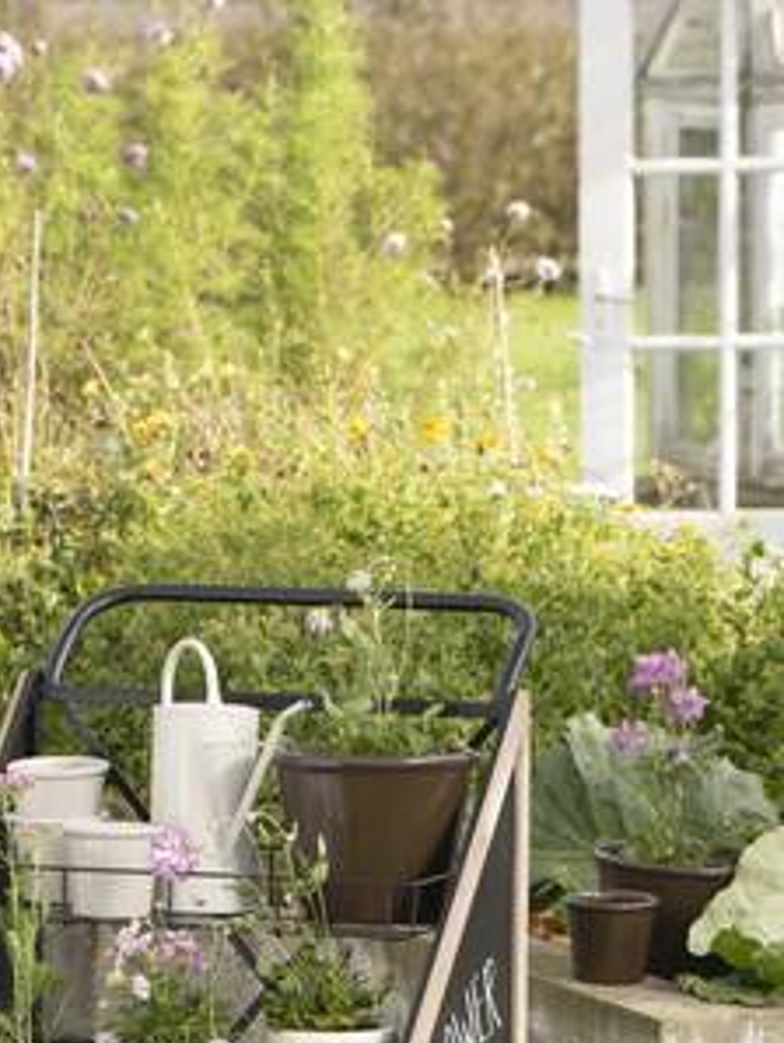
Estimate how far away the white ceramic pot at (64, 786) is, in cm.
609.8
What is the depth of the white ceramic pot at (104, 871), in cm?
588.7
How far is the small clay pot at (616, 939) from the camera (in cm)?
640.9
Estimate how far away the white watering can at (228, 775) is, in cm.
580.5
